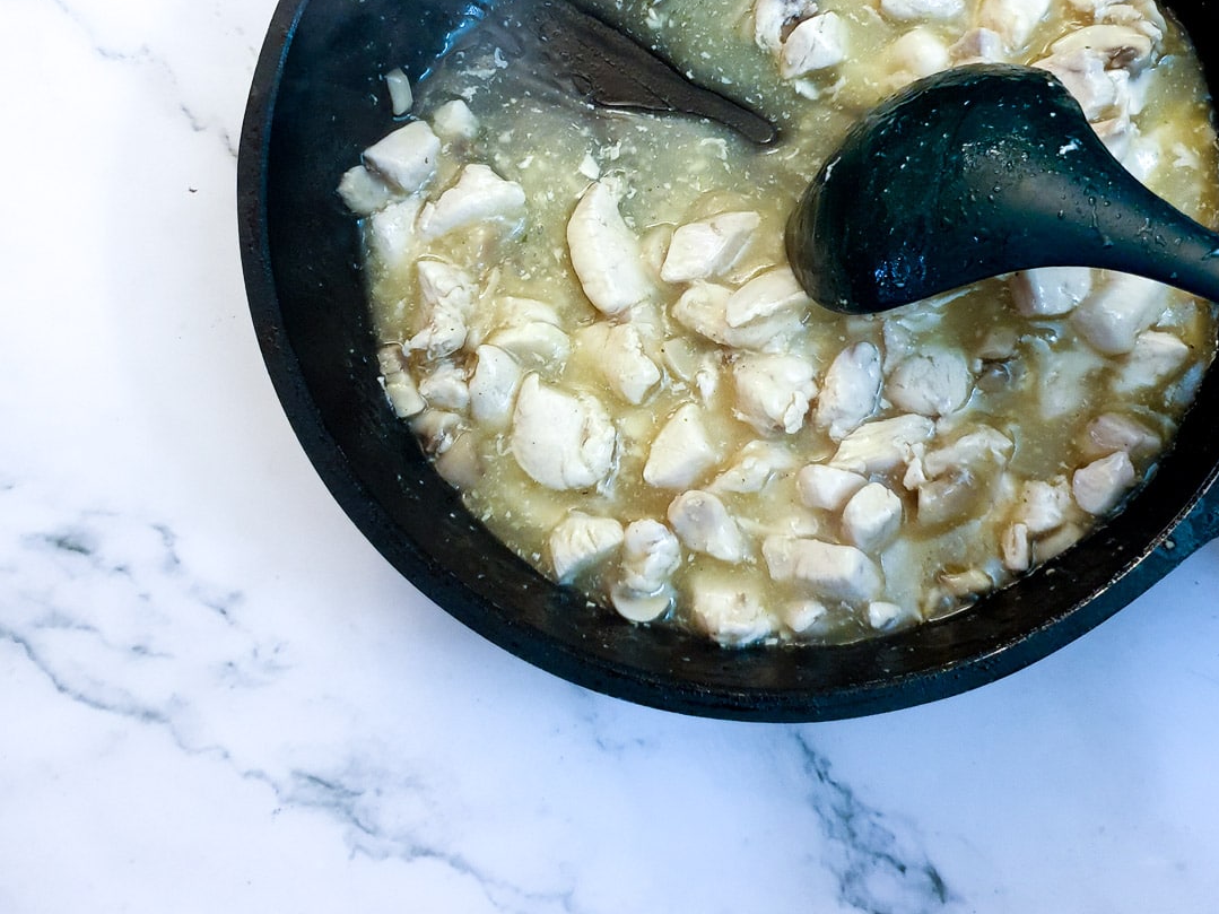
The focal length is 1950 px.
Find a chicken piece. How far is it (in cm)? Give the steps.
Position in the image: (606, 251)
Endpoints: (589, 186), (623, 311)
Size in pixels = sqrt((623 - 589)^2 + (311 - 186)^2) = 130 px
Actual size: about 3.3 cm
Depth = focal length * actual size / size in pixels = 1950 * 3.3 / 130 = 49.5 cm
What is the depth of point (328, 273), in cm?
50.8
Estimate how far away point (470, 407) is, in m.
0.501
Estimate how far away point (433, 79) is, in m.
0.539
